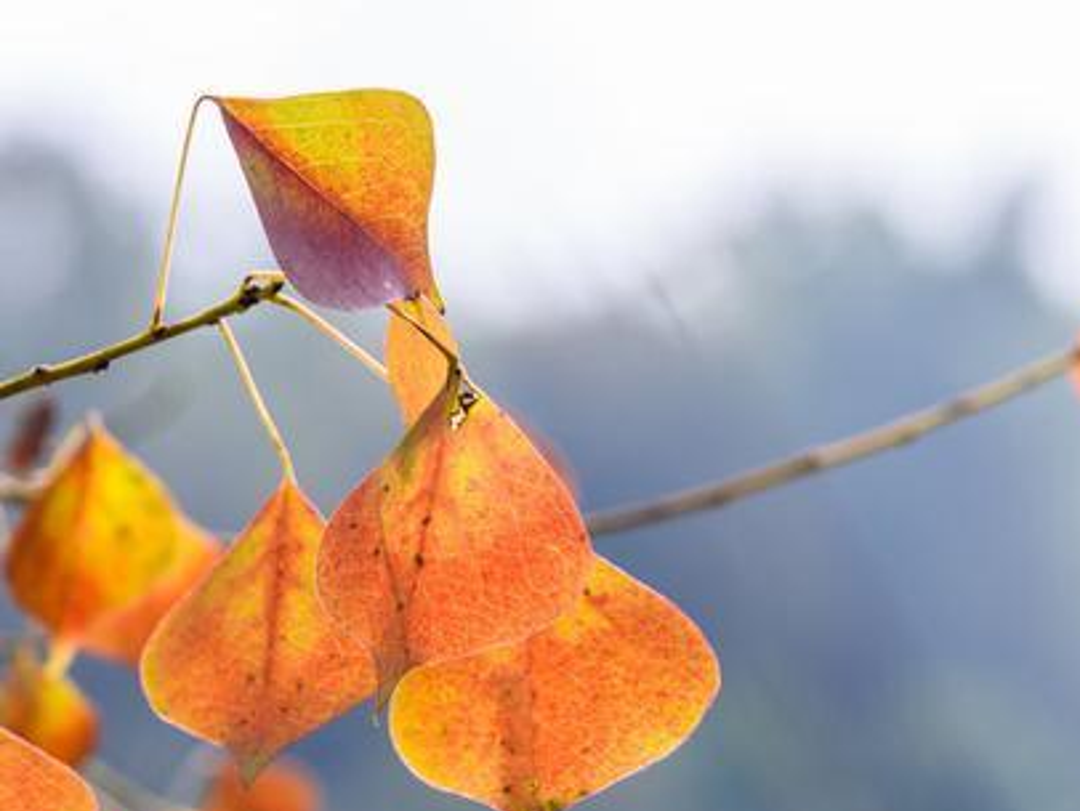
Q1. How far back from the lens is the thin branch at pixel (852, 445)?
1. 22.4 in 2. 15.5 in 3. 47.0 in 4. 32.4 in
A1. 1

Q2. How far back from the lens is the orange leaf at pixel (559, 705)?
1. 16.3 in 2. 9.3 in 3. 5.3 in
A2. 1

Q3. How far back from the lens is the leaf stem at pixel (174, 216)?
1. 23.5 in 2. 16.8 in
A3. 2

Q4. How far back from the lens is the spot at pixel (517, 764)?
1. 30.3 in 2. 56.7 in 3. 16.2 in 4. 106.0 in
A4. 3

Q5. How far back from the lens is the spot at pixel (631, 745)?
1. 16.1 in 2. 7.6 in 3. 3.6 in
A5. 1

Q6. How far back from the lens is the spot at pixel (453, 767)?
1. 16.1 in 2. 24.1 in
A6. 1

